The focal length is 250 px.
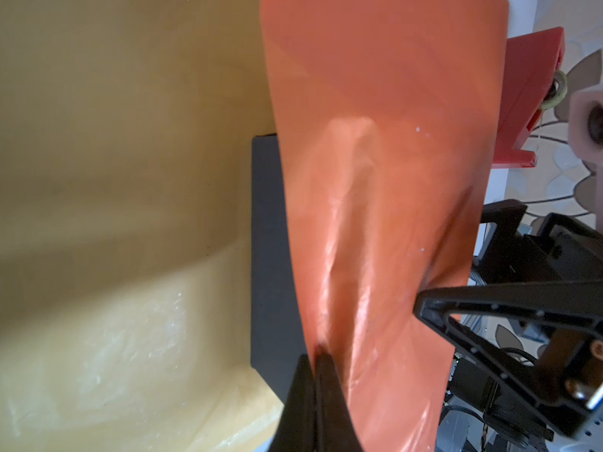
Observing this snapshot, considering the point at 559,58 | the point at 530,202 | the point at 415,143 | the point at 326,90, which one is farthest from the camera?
the point at 530,202

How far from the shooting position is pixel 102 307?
0.104m

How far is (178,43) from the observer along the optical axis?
10.3cm

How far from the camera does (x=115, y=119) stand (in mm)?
95

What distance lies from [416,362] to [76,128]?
0.601 feet

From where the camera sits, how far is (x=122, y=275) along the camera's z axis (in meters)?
0.106

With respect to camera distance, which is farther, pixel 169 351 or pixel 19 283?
pixel 169 351

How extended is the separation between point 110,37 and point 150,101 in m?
0.020

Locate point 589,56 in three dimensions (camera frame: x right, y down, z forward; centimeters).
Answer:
(52.7, -29.0, 42.9)

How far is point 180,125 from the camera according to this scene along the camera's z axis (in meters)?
0.109

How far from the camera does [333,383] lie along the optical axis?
0.248ft

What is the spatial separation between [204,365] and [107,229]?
8.1cm

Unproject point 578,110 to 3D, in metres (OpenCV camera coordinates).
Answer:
(0.133, -0.052, 0.113)

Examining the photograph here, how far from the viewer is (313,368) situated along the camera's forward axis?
0.269 feet

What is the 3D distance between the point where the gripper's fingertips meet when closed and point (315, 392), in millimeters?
22

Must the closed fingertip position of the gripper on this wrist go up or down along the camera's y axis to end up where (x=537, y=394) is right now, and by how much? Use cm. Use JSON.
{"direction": "down", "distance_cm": 2.2}

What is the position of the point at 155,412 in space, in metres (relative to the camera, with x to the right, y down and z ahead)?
(-0.070, 0.084, 0.125)

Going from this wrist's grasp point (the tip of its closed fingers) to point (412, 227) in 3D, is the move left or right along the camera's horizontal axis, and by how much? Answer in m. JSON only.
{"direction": "right", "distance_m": 0.043}

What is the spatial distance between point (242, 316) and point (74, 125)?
0.108 m

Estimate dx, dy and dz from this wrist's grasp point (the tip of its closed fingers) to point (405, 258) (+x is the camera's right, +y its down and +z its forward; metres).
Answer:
(0.043, -0.036, 0.018)

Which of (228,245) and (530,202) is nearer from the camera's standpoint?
(228,245)

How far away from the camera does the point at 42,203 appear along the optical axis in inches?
3.46

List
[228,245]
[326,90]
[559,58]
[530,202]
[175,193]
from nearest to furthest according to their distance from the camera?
[326,90] < [175,193] < [228,245] < [559,58] < [530,202]

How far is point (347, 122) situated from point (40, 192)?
10.1cm

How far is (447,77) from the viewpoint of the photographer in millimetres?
91

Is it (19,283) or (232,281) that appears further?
(232,281)

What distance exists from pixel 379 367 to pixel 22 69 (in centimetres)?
16.5
